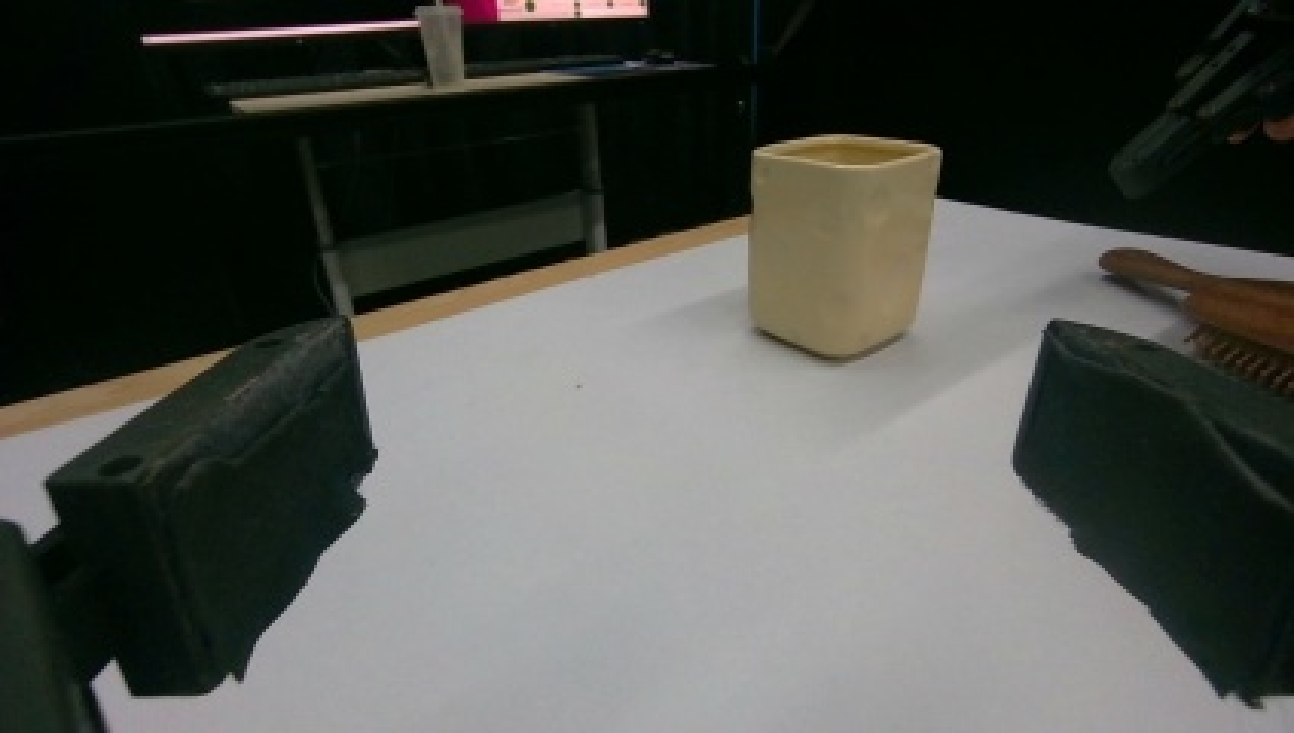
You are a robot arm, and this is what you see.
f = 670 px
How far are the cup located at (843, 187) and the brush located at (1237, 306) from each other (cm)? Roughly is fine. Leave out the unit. 22
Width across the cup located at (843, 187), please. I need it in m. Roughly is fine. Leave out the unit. 0.10
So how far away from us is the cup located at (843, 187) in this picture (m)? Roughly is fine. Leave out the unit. 0.33
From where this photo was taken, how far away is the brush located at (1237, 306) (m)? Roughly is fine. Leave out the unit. 0.34
